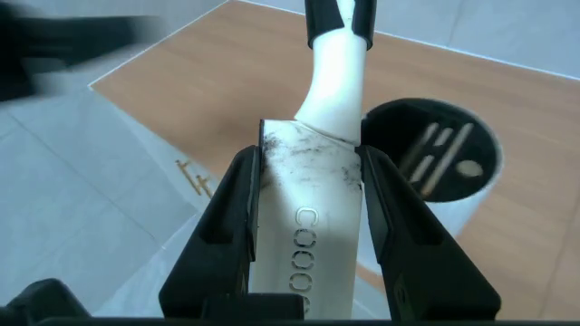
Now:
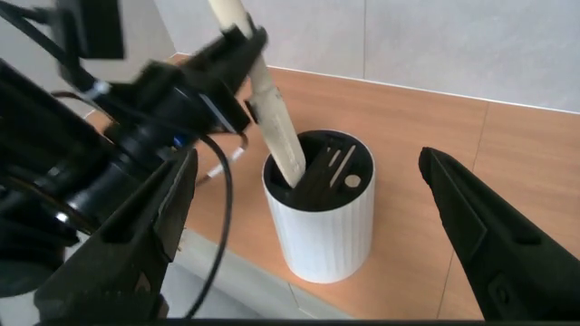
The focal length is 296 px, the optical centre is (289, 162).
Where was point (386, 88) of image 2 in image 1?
[475, 58]
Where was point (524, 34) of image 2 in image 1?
out of view
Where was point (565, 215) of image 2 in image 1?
out of view
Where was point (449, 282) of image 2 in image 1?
[552, 301]
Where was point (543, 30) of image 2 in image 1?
out of view
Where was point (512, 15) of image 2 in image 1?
out of view
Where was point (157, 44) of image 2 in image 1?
out of view
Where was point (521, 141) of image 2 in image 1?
out of view
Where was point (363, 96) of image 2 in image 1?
[446, 65]
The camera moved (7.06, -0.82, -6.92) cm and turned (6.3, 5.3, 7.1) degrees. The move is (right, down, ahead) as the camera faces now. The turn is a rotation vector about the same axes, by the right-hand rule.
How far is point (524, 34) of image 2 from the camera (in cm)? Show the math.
In image 1: out of view, so can't triangulate
Estimated depth: about 57.0 cm
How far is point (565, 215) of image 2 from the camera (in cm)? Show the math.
In image 1: out of view, so can't triangulate
Estimated depth: about 47.6 cm
